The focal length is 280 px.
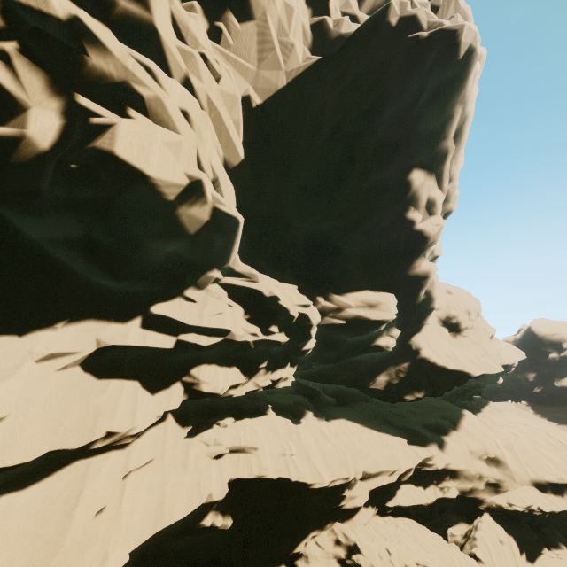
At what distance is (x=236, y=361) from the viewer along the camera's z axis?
14844 millimetres

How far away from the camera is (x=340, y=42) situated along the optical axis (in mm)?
18172

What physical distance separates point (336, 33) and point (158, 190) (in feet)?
60.0

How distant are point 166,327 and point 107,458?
4.45 m

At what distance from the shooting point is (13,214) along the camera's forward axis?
7.21m

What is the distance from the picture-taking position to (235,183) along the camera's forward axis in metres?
15.9

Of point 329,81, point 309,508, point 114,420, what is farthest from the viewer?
point 329,81

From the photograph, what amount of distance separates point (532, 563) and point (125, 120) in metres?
32.7

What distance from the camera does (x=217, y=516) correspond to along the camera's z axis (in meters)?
12.1

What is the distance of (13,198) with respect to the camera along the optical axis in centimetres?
684

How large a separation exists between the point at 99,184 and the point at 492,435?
32544 millimetres

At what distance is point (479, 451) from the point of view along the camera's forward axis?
74.9 ft

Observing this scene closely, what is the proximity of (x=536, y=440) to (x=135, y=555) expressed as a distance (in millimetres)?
32020

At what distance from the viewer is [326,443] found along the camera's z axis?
17219 millimetres

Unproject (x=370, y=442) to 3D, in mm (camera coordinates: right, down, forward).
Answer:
(6296, 11473, 20453)

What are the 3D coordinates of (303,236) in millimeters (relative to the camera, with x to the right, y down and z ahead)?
(1613, -3763, 22938)

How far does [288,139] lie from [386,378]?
70.1 feet

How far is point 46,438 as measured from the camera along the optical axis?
683 cm

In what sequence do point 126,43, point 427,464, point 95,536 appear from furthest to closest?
point 427,464, point 126,43, point 95,536

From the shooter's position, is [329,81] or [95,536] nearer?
[95,536]

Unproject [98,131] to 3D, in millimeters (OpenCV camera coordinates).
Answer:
(-4408, -3626, 6766)

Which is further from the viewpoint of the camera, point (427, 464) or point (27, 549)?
point (427, 464)

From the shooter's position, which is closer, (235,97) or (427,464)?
(235,97)
